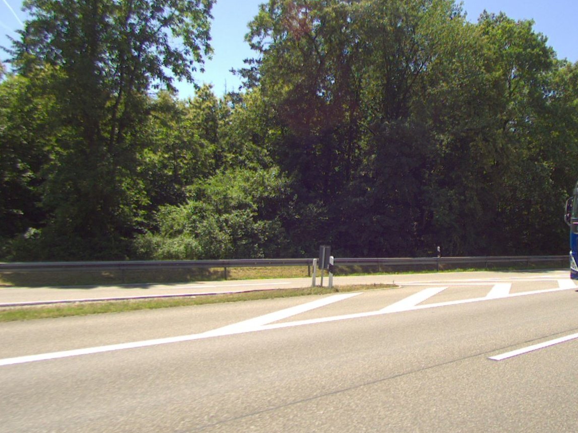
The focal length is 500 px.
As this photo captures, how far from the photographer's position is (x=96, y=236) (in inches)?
1163

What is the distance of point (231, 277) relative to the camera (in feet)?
69.2

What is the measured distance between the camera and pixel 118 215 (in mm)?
30329

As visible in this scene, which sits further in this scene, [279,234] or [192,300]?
[279,234]

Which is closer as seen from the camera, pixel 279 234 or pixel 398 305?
pixel 398 305

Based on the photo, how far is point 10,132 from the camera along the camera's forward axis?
32300 mm

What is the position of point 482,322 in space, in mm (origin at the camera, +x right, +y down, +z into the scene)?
(3522, 1847, 8790)

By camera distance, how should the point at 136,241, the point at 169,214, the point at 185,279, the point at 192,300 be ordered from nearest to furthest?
1. the point at 192,300
2. the point at 185,279
3. the point at 136,241
4. the point at 169,214

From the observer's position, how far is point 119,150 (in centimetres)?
2702

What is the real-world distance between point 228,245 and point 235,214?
1.82m

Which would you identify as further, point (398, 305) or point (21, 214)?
point (21, 214)

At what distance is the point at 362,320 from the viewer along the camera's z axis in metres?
9.27

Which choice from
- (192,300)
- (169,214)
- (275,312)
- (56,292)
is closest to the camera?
(275,312)

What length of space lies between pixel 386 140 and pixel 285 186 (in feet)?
24.9

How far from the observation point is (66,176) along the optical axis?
2624 cm

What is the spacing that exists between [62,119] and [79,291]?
58.5 feet

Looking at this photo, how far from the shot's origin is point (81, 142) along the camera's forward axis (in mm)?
30390

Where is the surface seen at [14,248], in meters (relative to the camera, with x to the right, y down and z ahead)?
(-14.22, 1.64, 27.48)

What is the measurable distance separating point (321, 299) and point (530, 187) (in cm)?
3456

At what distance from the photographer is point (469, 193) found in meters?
31.9

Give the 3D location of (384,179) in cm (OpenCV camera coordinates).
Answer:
(625, -231, 3252)

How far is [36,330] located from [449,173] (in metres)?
31.7

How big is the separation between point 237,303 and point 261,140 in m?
38.9
